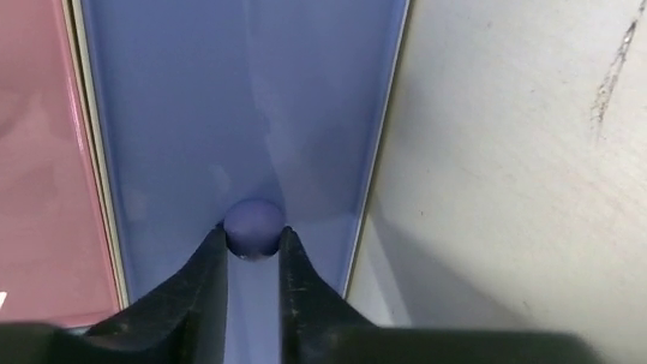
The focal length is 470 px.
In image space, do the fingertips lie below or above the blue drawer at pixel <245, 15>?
below

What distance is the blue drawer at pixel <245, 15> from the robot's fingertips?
7 centimeters

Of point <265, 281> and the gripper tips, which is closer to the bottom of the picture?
point <265, 281>

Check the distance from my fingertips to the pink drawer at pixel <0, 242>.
8 centimeters

